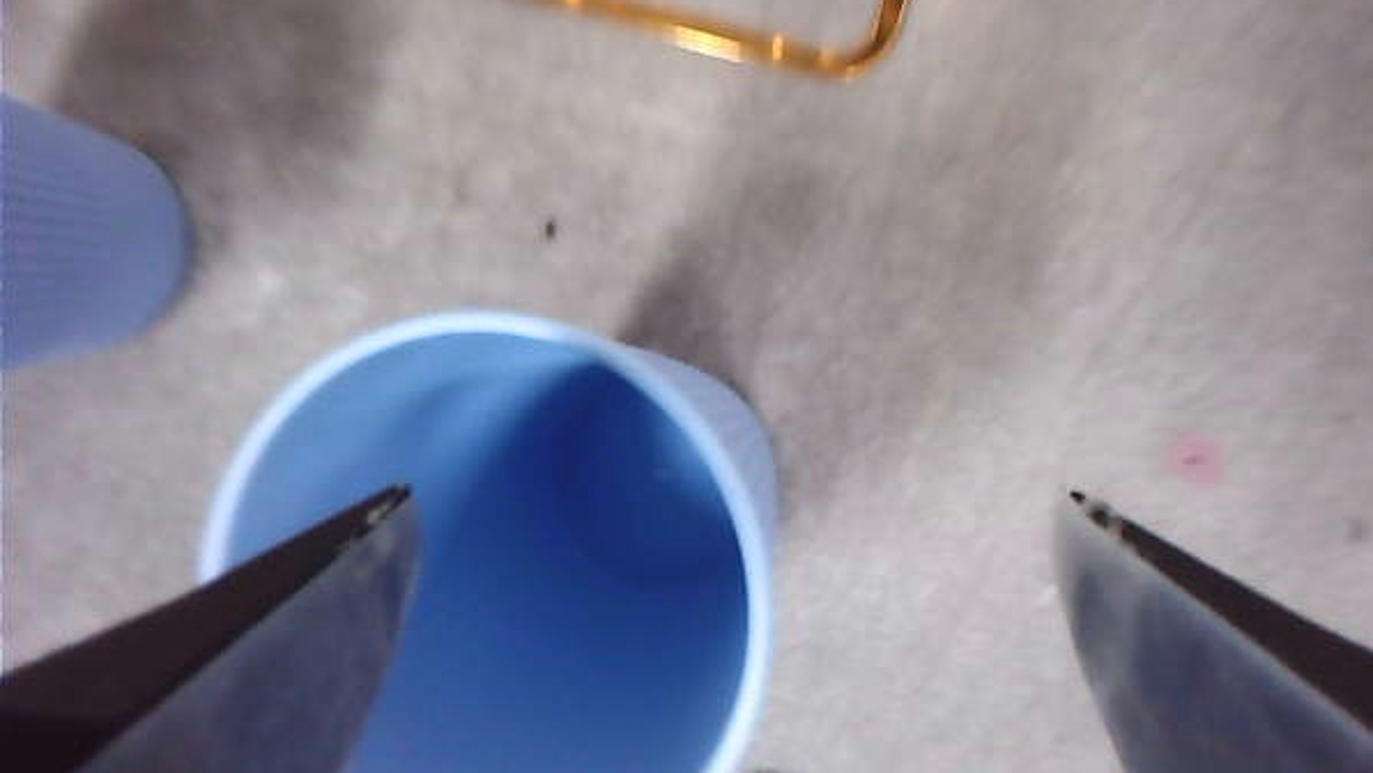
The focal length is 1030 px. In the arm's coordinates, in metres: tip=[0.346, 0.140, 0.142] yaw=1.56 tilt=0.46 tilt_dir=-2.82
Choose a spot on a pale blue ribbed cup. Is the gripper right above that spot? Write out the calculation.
Pale blue ribbed cup: pixel (95, 224)
Spot straight below the gripper: (837, 472)
Error right in the image ≈ -0.165 m
Error up in the image ≈ 0.055 m
Image right, in the arm's axes = (cos(yaw), sin(yaw)) = (cos(1.56), sin(1.56)) = (0.011, 1.000)
Image up, in the arm's axes = (-sin(yaw), cos(yaw)) = (-1.000, 0.011)
Move = error right · image right + error up · image up = -0.165 · (0.011, 1.000) + 0.055 · (-1.000, 0.011) = (-0.057, -0.164) m
New position = tip + move = (0.346, 0.140) + (-0.057, -0.164) = (0.289, -0.024) m
Length of the move = √((-0.057)² + (-0.164)²) = 0.174 m
Lined up (within 0.02 m)? 0.174 ≥ 0.02, so no
